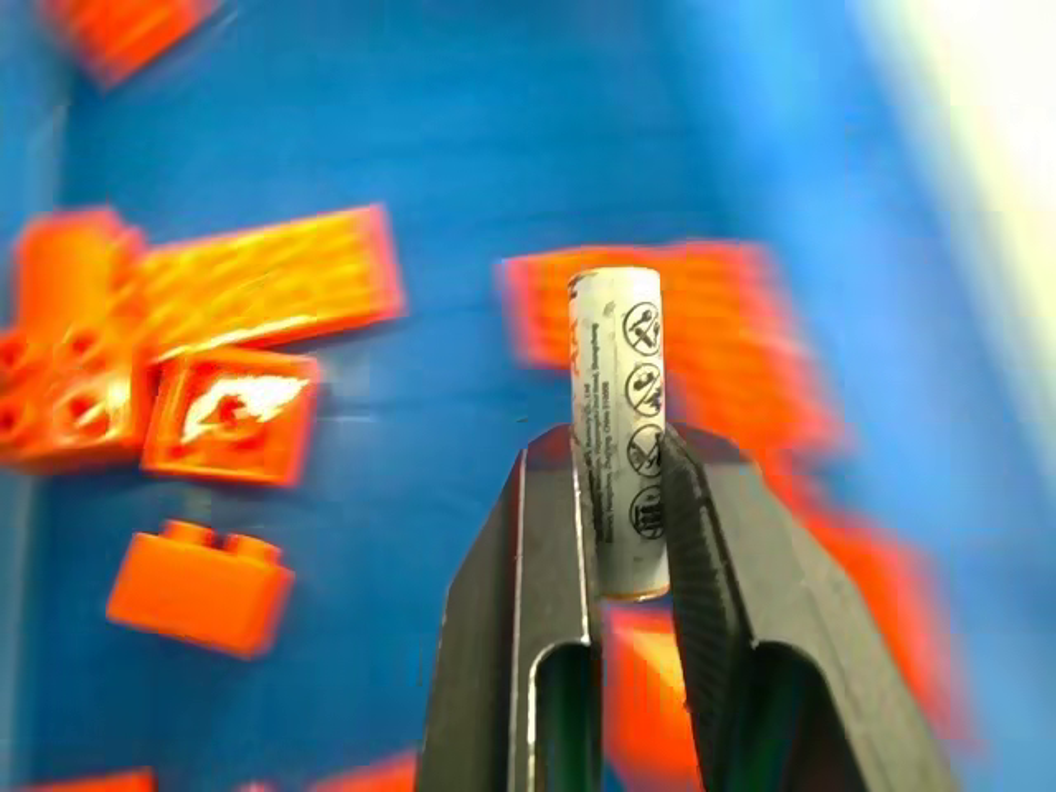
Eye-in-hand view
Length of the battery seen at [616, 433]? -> 4.8 cm
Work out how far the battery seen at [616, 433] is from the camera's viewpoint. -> 9.3 cm
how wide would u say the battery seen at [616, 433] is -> 1.3 cm
